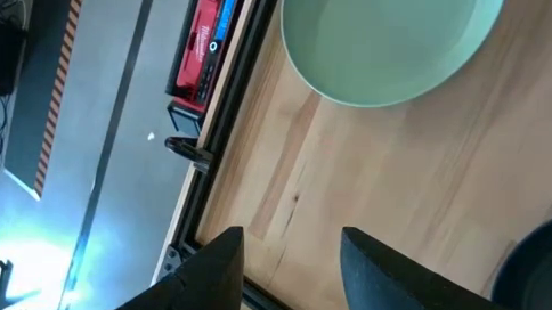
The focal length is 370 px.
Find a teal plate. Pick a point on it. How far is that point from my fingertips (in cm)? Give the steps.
Where the fingertips would meet: pixel (297, 244), depth ≈ 11.0 cm
Teal plate: pixel (387, 29), depth ≈ 35.7 cm
Forward = object depth - fingertip depth = 35.7 - 11.0 = 24.7 cm
Right of the fingertips ≈ 11.0 cm
Down from the fingertips ≈ -16.6 cm
Straight-line distance = √(forward² + right² + down²) = √(24.7² + 11.0² + (-16.6)²) = 31.7 cm
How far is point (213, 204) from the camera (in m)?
0.48
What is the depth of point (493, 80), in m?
0.31
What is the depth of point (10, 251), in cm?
259.0
